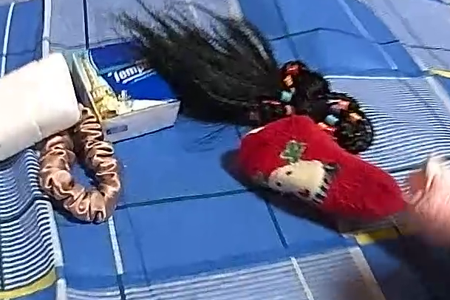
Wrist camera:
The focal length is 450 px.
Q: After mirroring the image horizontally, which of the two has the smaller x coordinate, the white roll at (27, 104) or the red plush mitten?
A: the red plush mitten
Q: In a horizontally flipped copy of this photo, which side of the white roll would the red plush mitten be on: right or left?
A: left
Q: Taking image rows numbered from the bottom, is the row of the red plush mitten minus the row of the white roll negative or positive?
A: negative
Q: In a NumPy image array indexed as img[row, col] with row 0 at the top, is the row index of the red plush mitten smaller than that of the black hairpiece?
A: no
